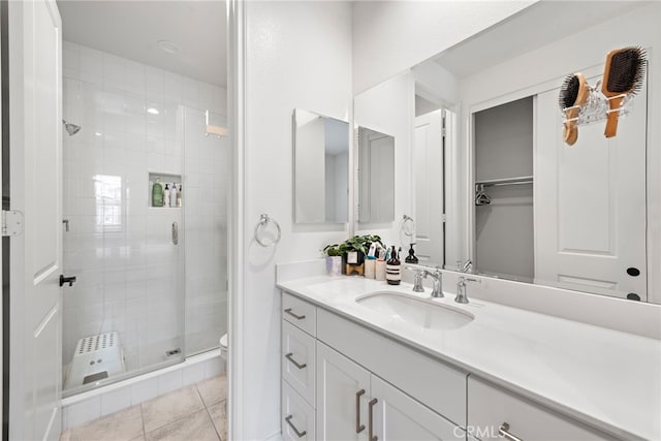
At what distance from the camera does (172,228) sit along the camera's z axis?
7.76ft

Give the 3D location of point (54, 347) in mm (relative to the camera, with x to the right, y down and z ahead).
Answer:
(-1320, 607, 1298)

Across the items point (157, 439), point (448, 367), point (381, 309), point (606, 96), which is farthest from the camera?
point (157, 439)

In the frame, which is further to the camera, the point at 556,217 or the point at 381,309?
the point at 381,309

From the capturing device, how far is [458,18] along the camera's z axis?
1.19 meters

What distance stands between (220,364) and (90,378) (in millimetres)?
802

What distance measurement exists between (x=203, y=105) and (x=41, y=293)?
2027 millimetres

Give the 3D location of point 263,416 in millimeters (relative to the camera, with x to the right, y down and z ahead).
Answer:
(-328, 966, 1337)

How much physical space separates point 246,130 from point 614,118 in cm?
135

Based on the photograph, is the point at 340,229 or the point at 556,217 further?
the point at 340,229

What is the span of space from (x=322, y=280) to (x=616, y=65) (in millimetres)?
1342

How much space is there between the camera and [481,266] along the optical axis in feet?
3.76

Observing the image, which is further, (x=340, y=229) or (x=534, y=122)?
(x=340, y=229)

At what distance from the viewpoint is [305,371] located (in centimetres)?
118

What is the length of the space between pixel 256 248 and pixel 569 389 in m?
1.16

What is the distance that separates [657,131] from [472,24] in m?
0.76

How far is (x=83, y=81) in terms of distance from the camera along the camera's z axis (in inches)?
81.3

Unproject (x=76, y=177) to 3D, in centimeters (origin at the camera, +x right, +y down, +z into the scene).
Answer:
(-192, -33, 205)

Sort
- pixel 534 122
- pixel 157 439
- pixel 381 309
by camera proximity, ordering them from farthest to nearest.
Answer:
pixel 157 439, pixel 381 309, pixel 534 122

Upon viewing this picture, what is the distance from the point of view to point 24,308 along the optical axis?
93 centimetres

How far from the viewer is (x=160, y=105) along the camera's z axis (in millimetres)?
2354

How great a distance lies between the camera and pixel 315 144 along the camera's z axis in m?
1.55

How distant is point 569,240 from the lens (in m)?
0.93
